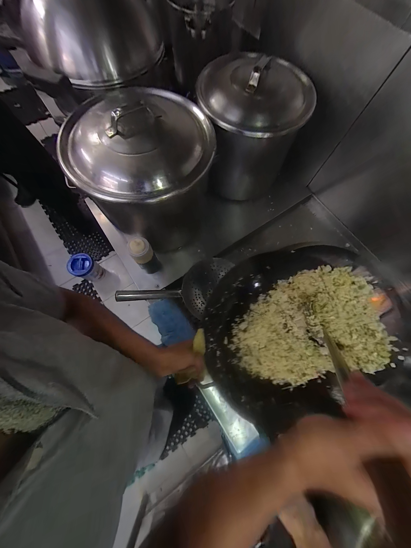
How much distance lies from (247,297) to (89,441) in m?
0.479

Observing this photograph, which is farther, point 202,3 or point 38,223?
point 38,223

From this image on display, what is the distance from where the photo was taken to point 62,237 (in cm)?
169.6

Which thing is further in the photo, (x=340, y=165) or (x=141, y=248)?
(x=340, y=165)

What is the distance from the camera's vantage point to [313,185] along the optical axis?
0.847 meters

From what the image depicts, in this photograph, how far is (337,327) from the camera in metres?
0.469

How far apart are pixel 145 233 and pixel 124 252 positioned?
193 mm

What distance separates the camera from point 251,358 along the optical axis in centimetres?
55.4

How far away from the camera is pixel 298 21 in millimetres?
762

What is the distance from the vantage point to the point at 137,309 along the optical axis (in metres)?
1.450

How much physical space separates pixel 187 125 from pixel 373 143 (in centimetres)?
69.3

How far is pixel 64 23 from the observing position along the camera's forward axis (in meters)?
0.657

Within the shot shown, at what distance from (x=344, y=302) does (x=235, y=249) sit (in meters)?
0.425

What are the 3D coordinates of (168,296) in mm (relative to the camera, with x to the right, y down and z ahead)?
(-129, 79, 657)

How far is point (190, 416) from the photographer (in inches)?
48.29

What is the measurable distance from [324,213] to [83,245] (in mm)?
1824

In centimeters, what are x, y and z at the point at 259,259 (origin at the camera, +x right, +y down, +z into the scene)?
(15.4, -4.2, 52.9)

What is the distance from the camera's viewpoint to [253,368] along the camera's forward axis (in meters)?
0.542

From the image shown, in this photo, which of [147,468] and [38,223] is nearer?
[147,468]

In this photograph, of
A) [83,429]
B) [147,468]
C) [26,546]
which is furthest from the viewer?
[147,468]

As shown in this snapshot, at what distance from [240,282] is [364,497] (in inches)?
17.28

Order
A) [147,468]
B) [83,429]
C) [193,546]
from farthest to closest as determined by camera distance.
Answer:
[147,468]
[193,546]
[83,429]

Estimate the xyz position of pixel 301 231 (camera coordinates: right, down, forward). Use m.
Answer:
(0.432, -0.193, 0.841)
